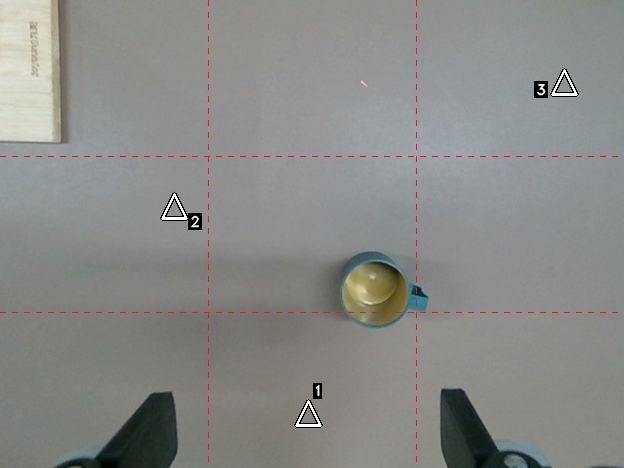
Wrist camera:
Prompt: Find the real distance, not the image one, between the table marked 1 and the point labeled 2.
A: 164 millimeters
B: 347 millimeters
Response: B

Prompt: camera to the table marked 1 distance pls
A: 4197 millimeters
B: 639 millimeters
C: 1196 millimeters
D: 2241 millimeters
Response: B

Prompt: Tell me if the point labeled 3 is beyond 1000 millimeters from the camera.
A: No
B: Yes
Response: A

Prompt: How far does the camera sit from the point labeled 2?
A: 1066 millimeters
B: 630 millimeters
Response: B

